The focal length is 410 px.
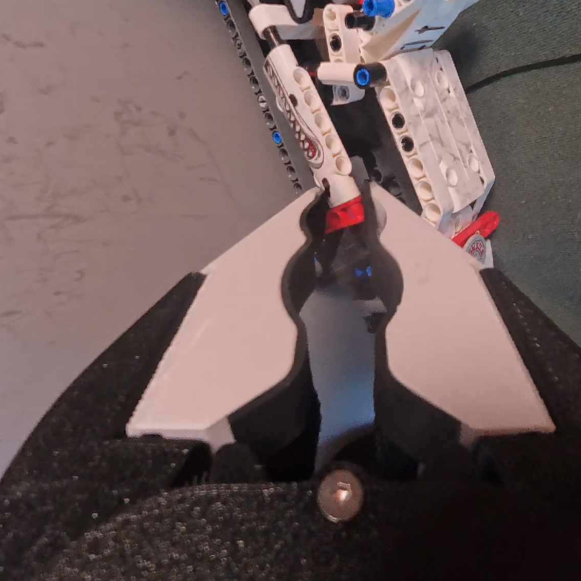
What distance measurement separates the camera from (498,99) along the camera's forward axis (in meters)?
0.14

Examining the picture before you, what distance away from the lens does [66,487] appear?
6.6cm

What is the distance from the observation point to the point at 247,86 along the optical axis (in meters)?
0.18

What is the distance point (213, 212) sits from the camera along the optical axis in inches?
7.04

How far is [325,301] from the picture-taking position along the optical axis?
0.22m

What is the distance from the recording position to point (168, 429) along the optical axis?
0.07 m

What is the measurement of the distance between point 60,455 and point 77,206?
10.4cm

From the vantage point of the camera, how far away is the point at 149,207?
16.4cm

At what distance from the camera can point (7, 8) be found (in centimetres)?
13.3

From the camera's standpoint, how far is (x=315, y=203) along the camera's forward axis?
120 mm

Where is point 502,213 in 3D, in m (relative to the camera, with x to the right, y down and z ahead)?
(0.087, -0.032, 0.157)

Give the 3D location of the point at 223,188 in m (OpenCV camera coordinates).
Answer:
(-0.028, -0.045, 0.180)

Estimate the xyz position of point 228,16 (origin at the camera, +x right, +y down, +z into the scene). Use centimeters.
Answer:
(-2.6, -11.7, 16.7)
